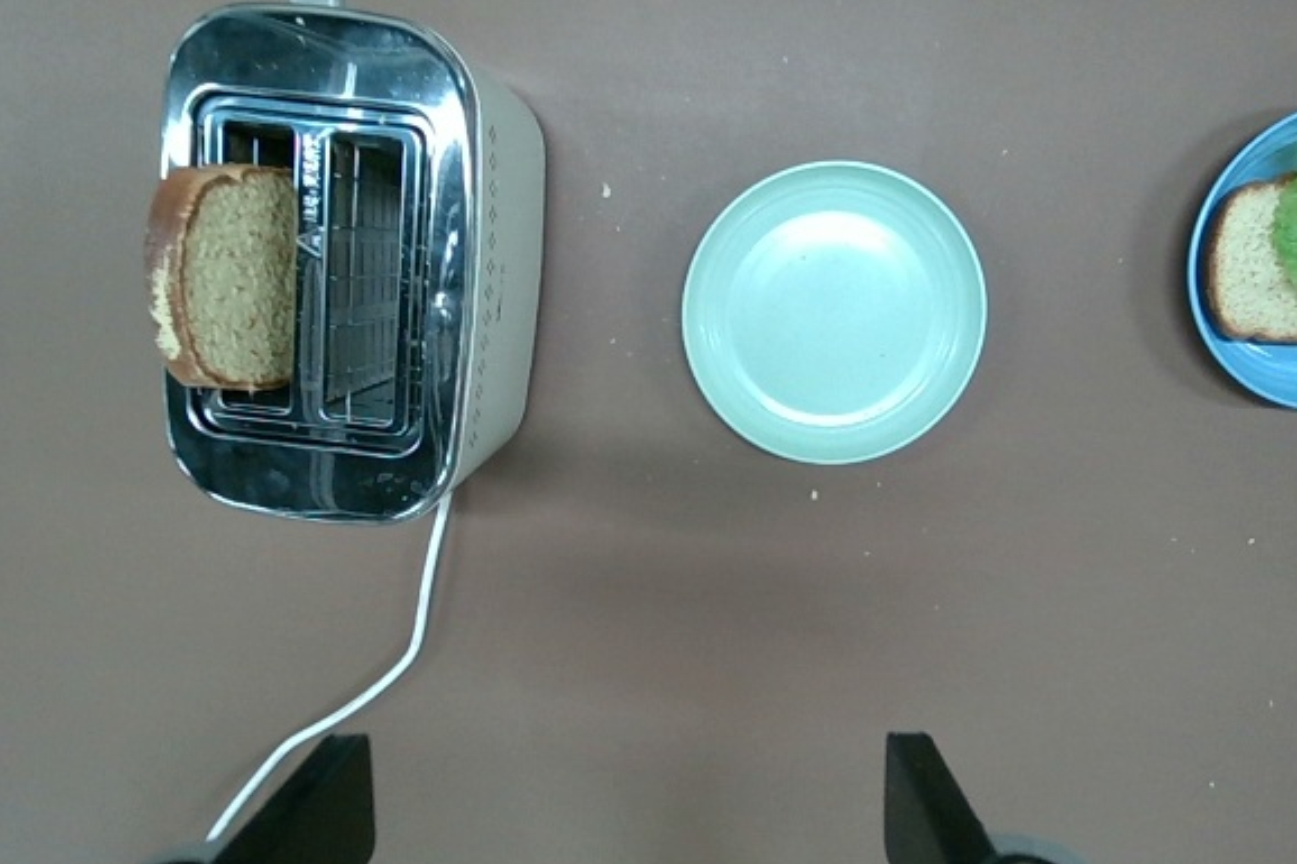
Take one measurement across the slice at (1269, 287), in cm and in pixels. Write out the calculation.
Real size ≈ 10.4 cm
Opposite edges: (1229, 198), (1293, 341)
Size in pixels = sqrt((1293 - 1229)^2 + (341 - 198)^2) = 157 px
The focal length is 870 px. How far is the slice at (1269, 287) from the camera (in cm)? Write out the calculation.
Distance from the camera = focal length * real size / size in pixels = 870 * 10.4 / 157 = 57.6 cm
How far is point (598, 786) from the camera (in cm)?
67.0
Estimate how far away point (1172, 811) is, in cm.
65.6
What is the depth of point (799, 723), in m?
0.653
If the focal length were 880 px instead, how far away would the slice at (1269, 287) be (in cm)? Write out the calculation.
Distance from the camera = focal length * real size / size in pixels = 880 * 10.4 / 157 = 58.3 cm
